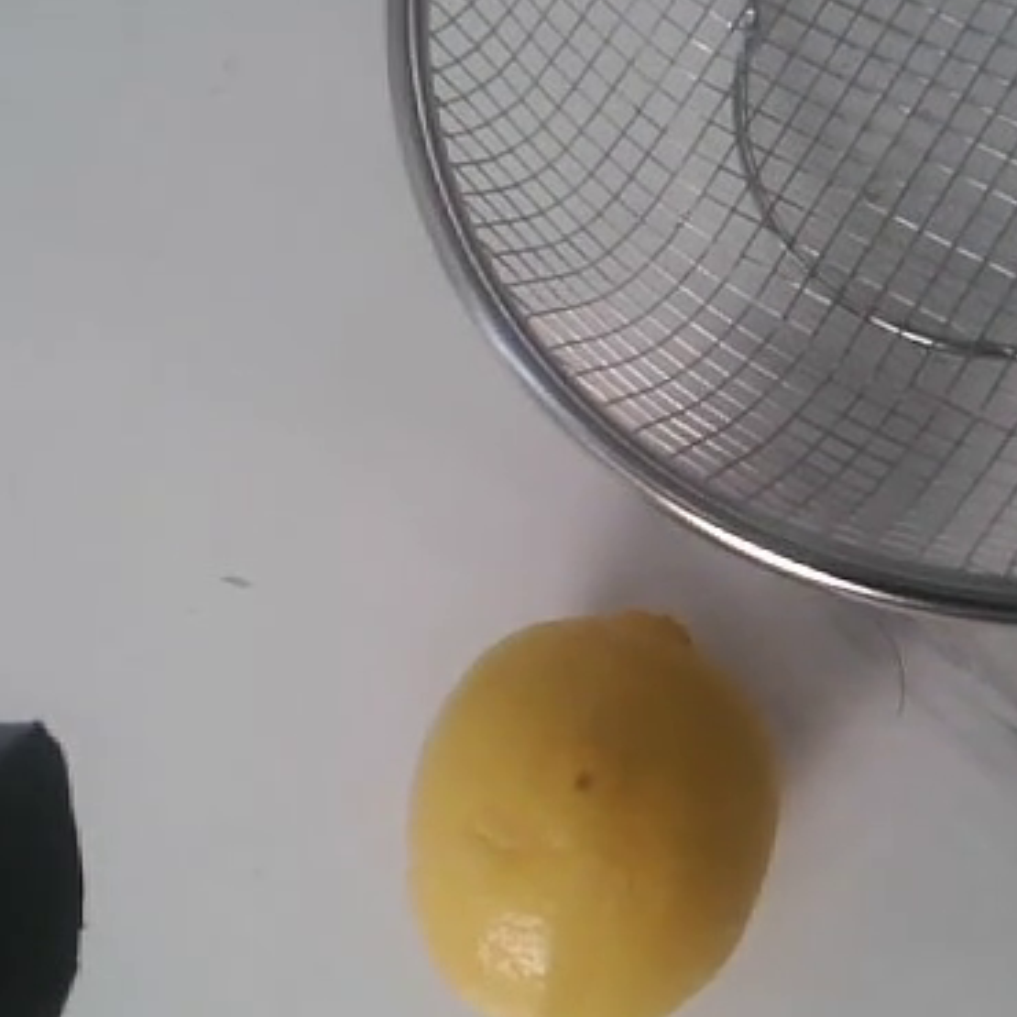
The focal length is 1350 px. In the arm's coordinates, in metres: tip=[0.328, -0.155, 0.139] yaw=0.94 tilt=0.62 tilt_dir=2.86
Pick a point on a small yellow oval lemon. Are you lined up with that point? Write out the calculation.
Small yellow oval lemon: pixel (595, 831)
Spot straight below the gripper: (700, 794)
Offset right in the picture ~ -0.014 m
Offset up in the picture ~ -0.006 m
Picture right, in the arm's axes = (cos(yaw), sin(yaw)) = (cos(0.94), sin(0.94)) = (0.590, 0.808)
Picture up, in the arm's axes = (-sin(yaw), cos(yaw)) = (-0.808, 0.590)
Move = offset right * picture right + offset up * picture up = -0.014 * (0.590, 0.808) + (-0.006) * (-0.808, 0.590) = (-0.003, -0.015) m
Target = tip + move = (0.328, -0.155) + (-0.003, -0.015) = (0.325, -0.170) m
Length of the move = sqrt((-0.003)**2 + (-0.015)**2) = 0.015 m
Lined up (within 0.02 m)? 0.015 < 0.02, so yes
